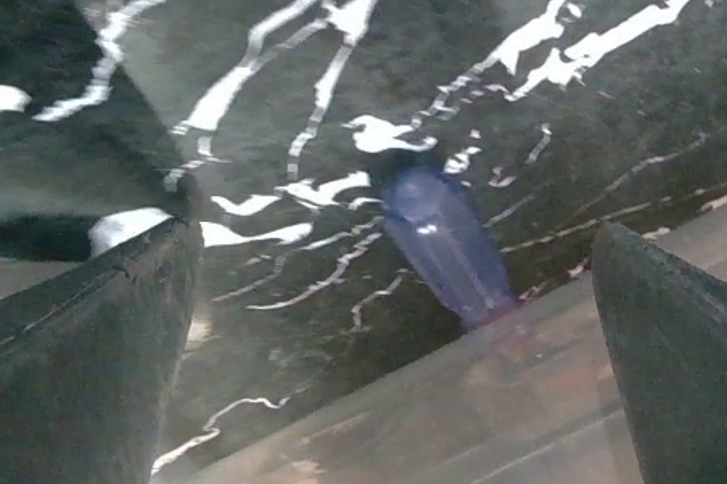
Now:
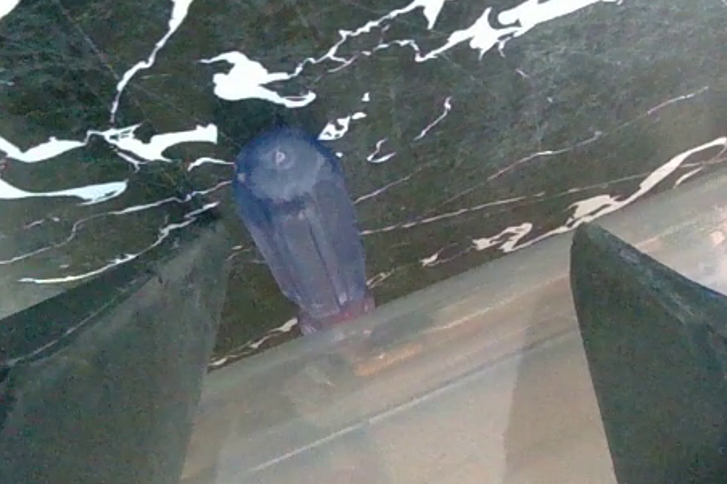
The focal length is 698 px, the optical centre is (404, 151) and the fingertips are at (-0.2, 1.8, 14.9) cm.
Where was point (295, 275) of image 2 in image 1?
[447, 288]
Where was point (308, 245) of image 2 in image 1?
[449, 260]
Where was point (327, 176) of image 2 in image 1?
[450, 199]
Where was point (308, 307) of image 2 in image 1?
[462, 312]
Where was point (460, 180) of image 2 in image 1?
[581, 194]
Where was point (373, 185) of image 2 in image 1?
[501, 206]
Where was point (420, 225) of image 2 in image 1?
[557, 239]
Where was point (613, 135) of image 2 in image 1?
[721, 135]
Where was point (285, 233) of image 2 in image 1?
[430, 253]
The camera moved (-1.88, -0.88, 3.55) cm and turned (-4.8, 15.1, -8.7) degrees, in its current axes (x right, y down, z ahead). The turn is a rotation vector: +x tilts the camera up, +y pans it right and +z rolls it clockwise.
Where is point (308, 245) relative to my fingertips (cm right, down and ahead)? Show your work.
Same point in image 1: (449, 260)
Lens distortion: small
Corrected for the turn = (449, 260) rotated by (4.8, -15.1, 8.7) degrees = (251, 194)
Shift in x = 251 − 308 = -57 px
Pixels from centre = 251 − 404 = -153 px
Depth = (focal length × move right − pixels from centre × move ahead) ÷ shift = (698 × (-1.88) − (-153) × 3.55) ÷ (-57) = (-1312.24 − (-543.15)) ÷ (-57) = -769.09 ÷ (-57) = 13.5 cm
Right of the camera = (x − centre x) × depth ÷ focal length = (308 − 404) × 13.5 ÷ 698 = -1.9 cm
Down from the camera = (y − centre y) × depth ÷ focal length = (245 − 151) × 13.5 ÷ 698 = 1.8 cm
Offset = (right, down, depth) − fingertips = (-1.9, 1.8, 13.5) − (-0.2, 1.8, 14.9) = (-1.7, 0.0, -1.4) cm
Would closing now pinch that exact spot? maybe
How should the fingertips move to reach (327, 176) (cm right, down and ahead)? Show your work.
Same point in image 1: (450, 199)
Lens distortion: small
Corrected for the turn = (450, 199) rotated by (4.8, -15.1, 8.7) degrees = (261, 133)
Shift in x = 261 − 327 = -66 px
Pixels from centre = 261 − 404 = -143 px
Depth = (focal length × move right − pixels from centre × move ahead) ÷ shift = (698 × (-1.88) − (-143) × 3.55) ÷ (-66) = (-1312.24 − (-507.65)) ÷ (-66) = -804.59 ÷ (-66) = 12.2 cm
Right of the camera = (x − centre x) × depth ÷ focal length = (327 − 404) × 12.2 ÷ 698 = -1.3 cm
Down from the camera = (y − centre y) × depth ÷ focal length = (176 − 151) × 12.2 ÷ 698 = 0.4 cm
Offset = (right, down, depth) − fingertips = (-1.3, 0.4, 12.2) − (-0.2, 1.8, 14.9) = (-1.1, -1.4, -2.7) cm
Would closing now pinch that exact spot? no
